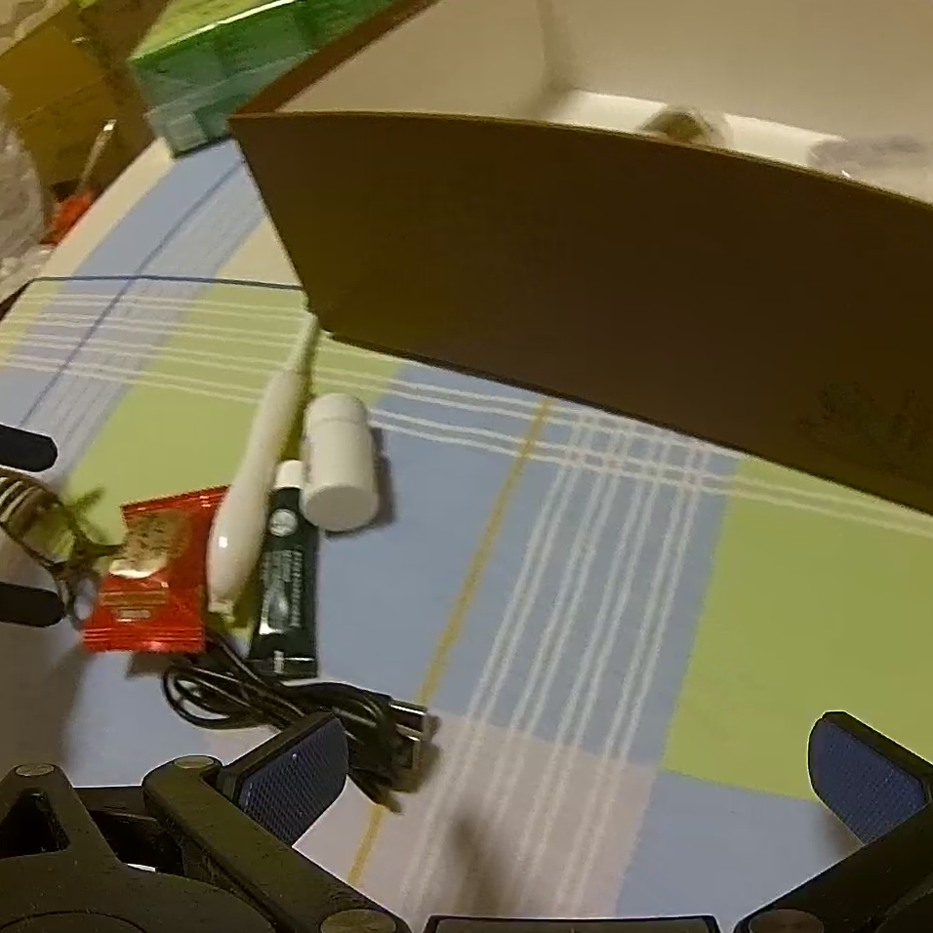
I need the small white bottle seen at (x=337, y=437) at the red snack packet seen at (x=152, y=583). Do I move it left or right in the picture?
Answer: left
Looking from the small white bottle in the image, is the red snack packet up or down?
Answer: down
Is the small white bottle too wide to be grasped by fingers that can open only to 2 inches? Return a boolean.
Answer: false
